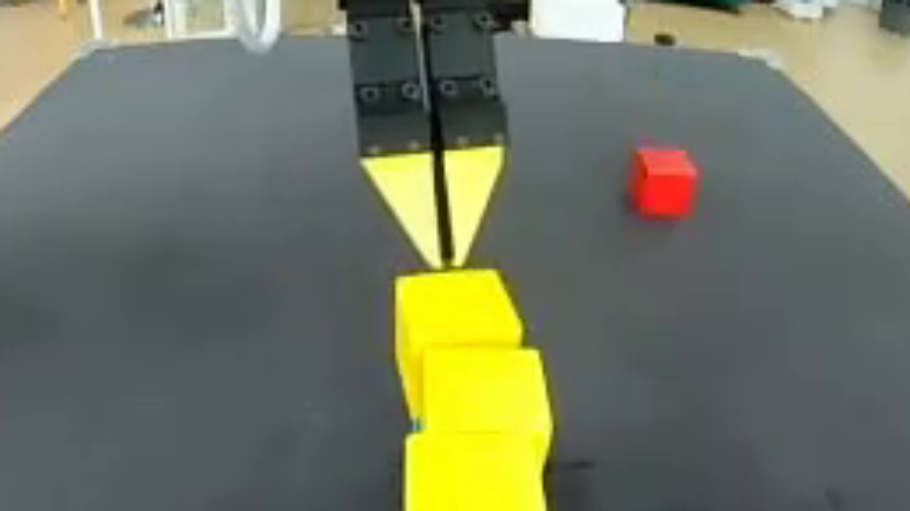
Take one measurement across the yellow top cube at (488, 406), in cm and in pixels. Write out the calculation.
Real size ≈ 3.1 cm
Edges: (421, 406), (547, 406)
Size in the image = 547 - 421 = 126 px
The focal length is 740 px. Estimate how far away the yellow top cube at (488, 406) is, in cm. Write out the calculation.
Depth = focal length · real size / size in the image = 740 · 3.1 / 126 = 18.2 cm
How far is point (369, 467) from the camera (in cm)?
27.0
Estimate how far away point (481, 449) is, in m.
0.17
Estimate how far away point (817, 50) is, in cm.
313.5
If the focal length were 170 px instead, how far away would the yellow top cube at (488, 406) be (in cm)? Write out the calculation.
Depth = focal length · real size / size in the image = 170 · 3.1 / 126 = 4.2 cm
